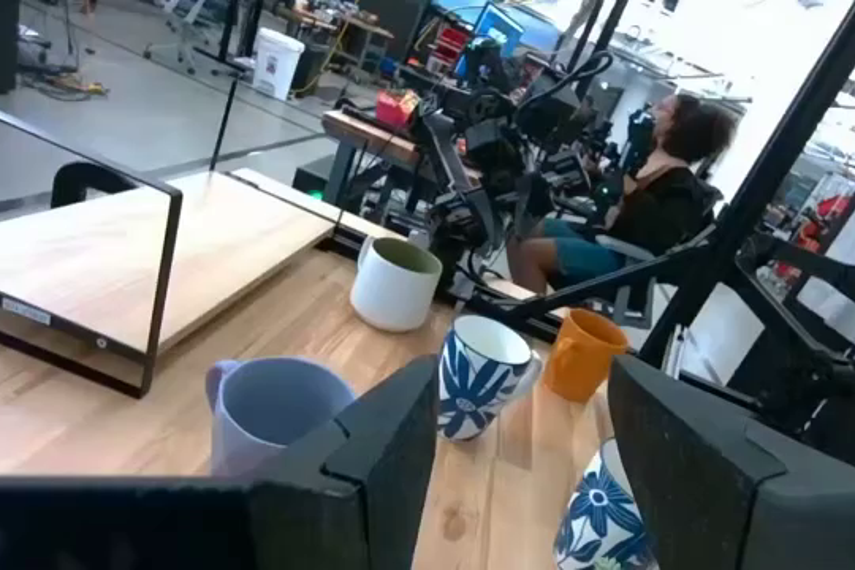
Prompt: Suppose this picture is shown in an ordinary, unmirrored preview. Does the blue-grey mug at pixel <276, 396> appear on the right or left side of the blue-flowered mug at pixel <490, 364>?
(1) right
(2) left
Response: 2

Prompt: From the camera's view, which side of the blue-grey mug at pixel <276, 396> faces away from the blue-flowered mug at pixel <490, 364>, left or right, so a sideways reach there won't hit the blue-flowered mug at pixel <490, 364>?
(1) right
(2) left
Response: 2

